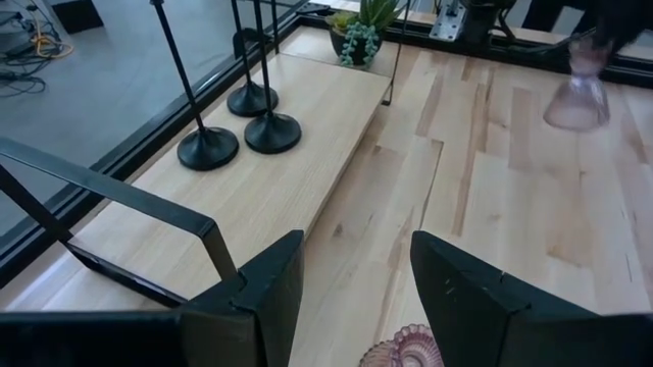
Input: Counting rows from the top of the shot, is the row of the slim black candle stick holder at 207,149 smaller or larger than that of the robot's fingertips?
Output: smaller
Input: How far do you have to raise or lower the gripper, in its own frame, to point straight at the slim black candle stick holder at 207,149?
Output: 0.030 m down
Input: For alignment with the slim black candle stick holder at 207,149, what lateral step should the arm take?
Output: 0.150 m left
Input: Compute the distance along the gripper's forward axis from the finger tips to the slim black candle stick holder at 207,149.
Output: roughly 0.275 m
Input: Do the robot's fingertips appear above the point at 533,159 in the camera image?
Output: no
